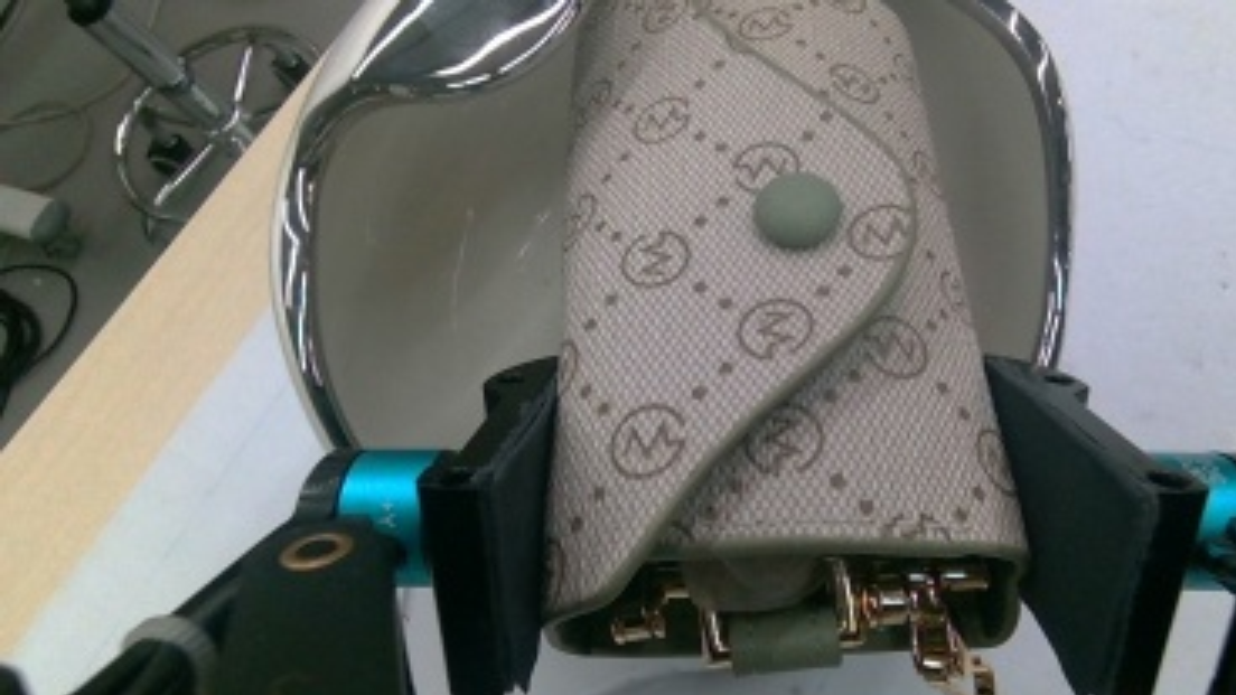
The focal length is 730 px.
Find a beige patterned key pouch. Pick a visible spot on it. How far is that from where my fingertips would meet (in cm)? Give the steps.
Where the fingertips would meet: at (774, 451), depth ≈ 11.4 cm
Beige patterned key pouch: at (784, 481), depth ≈ 8.6 cm
Ahead = object depth - fingertip depth = 8.6 - 11.4 = -2.8 cm
Right of the fingertips ≈ -0.1 cm
Down from the fingertips ≈ 0.2 cm
Distance = sqrt(ahead^2 + right^2 + down^2) = sqrt((-2.8)^2 + (-0.1)^2 + 0.2^2) = 2.8 cm
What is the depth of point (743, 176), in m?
0.100
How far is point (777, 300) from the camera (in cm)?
9.2
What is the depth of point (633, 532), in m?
0.083
